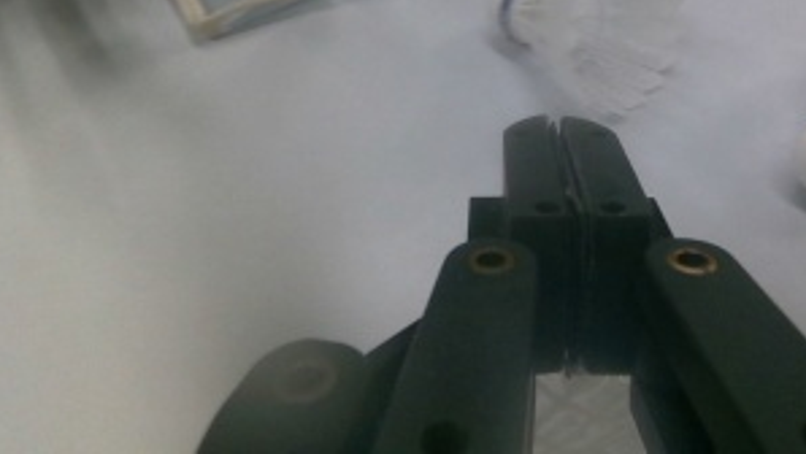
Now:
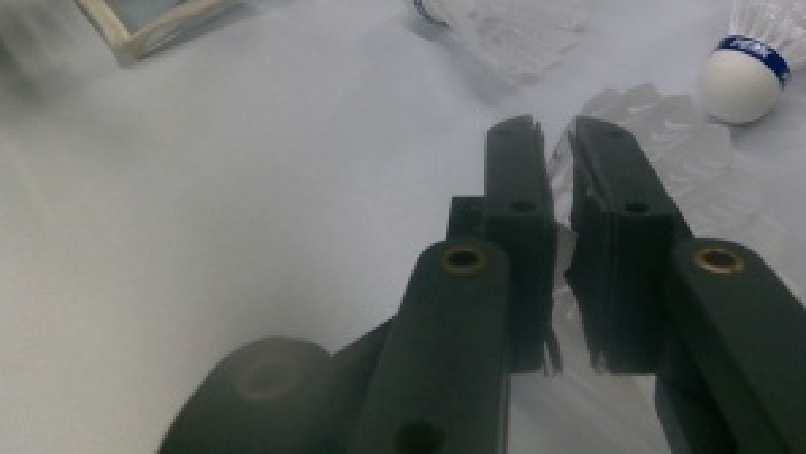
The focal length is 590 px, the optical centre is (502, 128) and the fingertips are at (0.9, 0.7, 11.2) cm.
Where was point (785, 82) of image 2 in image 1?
out of view
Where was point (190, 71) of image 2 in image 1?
[264, 59]
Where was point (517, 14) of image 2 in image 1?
[603, 47]
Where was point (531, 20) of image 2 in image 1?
[617, 55]
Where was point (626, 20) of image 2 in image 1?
[715, 67]
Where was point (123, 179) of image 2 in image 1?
[193, 166]
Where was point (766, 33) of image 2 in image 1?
out of view
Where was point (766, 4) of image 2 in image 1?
out of view
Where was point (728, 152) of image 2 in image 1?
out of view
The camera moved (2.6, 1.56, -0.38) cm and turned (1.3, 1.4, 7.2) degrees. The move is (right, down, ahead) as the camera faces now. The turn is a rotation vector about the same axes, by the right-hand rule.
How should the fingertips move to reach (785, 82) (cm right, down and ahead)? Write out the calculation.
In image 1: out of view, so can't triangulate
Depth ≈ 18.9 cm
Right of the camera = (x − centre x) × depth ÷ focal length = (785 − 502) × 18.9 ÷ 590 = 9.1 cm
Down from the camera = (y − centre y) × depth ÷ focal length = (82 − 128) × 18.9 ÷ 590 = -1.5 cm
Offset = (right, down, depth) − fingertips = (9.1, -1.5, 18.9) − (0.9, 0.7, 11.2) = (8.2, -2.2, 7.7) cm
If I closed now, would that point be between the fingertips? no
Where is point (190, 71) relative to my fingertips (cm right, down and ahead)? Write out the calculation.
In image 1: (264, 59)
Lens distortion: small
Without the rotation = (264, 59) rotated by (-1.3, -1.4, -7.2) degrees = (242, 103)
Parallax in x = 242 − 190 = 52 px
Pixels from centre = 242 − 502 = -260 px
Depth = (focal length × move right − pixels from centre × move ahead) ÷ parallax = (590 × 2.6 − (-260) × (-0.38)) ÷ 52 = (1534 − 98.8) ÷ 52 = 1435.2 ÷ 52 = 27.6 cm
Right of the camera = (x − centre x) × depth ÷ focal length = (190 − 502) × 27.6 ÷ 590 = -14.6 cm
Down from the camera = (y − centre y) × depth ÷ focal length = (71 − 128) × 27.6 ÷ 590 = -2.7 cm
Offset = (right, down, depth) − fingertips = (-14.6, -2.7, 27.6) − (0.9, 0.7, 11.2) = (-15.5, -3.4, 16.4) cm
If I closed now, would that point be between the fingertips? no
